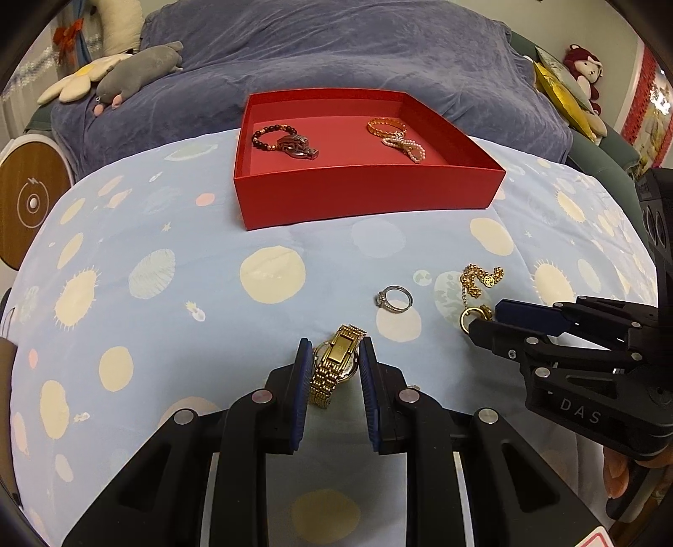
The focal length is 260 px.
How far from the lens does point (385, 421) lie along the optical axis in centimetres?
6.8

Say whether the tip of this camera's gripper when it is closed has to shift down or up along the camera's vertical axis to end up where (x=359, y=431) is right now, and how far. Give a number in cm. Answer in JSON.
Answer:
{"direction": "down", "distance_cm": 4.3}

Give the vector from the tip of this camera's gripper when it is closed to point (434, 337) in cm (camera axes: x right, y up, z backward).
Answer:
(6.1, 0.0, -2.4)

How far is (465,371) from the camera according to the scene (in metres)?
0.142

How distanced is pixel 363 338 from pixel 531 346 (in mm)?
81

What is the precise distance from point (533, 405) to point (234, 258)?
196 millimetres

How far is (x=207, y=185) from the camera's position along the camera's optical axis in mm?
227

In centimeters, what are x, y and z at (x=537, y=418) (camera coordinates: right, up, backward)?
(13.6, -9.2, -12.1)

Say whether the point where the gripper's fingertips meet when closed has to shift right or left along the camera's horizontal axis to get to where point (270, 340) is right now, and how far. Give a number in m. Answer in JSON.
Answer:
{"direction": "left", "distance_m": 0.039}

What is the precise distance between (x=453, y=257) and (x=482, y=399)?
0.364 feet

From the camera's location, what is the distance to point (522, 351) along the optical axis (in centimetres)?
10.1

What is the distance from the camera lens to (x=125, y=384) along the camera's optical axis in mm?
117

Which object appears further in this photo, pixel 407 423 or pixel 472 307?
pixel 472 307

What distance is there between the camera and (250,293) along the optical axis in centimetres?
16.3

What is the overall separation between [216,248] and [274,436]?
15.6cm

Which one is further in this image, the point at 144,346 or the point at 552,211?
the point at 552,211

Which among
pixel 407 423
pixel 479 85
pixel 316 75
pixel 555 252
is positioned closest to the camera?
pixel 407 423

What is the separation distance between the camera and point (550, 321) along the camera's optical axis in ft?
0.403

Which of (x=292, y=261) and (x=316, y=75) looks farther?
(x=316, y=75)

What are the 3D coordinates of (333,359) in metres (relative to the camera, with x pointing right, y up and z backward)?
(-0.002, -0.036, -0.119)

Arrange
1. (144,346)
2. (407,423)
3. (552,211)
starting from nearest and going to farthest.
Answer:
(407,423) < (144,346) < (552,211)

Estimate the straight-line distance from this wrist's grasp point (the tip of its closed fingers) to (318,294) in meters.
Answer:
0.047

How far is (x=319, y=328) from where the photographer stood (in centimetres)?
15.3

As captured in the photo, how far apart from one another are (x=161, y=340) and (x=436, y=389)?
0.174m

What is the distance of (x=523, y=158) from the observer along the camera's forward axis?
34.6cm

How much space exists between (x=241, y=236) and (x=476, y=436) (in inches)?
7.58

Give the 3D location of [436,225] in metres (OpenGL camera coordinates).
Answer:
(0.086, 0.050, -0.212)
